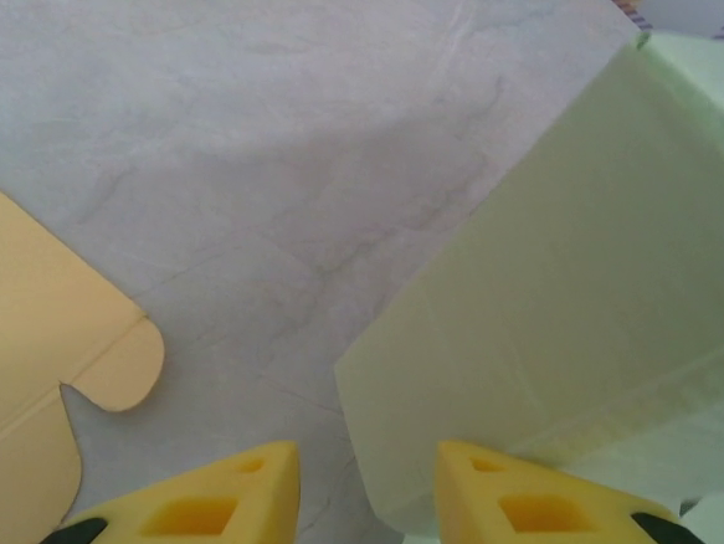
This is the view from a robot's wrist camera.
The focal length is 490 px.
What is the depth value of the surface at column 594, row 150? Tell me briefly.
2.8 in or so.

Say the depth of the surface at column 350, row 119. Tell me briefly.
Close to 12.0 in.

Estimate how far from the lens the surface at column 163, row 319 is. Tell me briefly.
Looks like 8.2 in.

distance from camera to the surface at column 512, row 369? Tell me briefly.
Looks like 3.4 in.

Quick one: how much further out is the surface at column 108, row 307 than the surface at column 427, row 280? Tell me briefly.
3.8 in more distance.

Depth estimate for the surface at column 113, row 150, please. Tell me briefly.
It's roughly 9.6 in from the lens.

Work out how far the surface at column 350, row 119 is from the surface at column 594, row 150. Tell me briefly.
Best guess: 9.9 in.

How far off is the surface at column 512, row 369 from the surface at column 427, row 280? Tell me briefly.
About 1.1 in, straight-line.

